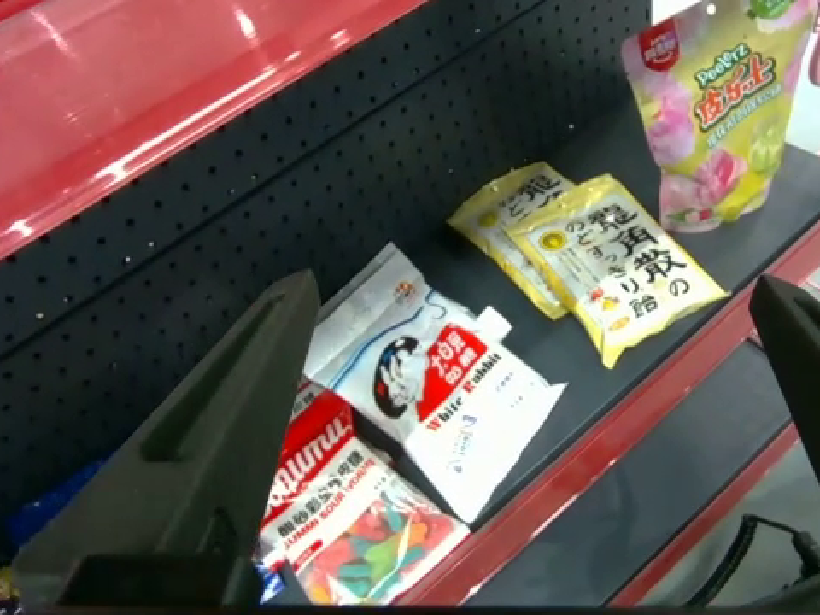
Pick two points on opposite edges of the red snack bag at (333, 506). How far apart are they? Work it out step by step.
Physical size ≈ 12.8 cm
Edge pixels: (270, 566), (382, 461)
Size in pixels = √((382 - 270)² + (566 - 461)²) = 154 px
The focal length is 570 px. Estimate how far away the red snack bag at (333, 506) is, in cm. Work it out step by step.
Distance from the camera = focal length · physical size / size in pixels = 570 · 12.8 / 154 = 47.4 cm
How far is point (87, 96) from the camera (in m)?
0.12
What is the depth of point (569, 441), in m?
0.47
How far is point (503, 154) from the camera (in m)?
0.65
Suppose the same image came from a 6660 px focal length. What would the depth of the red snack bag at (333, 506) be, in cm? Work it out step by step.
Distance from the camera = focal length · physical size / size in pixels = 6660 · 12.8 / 154 = 553.6 cm
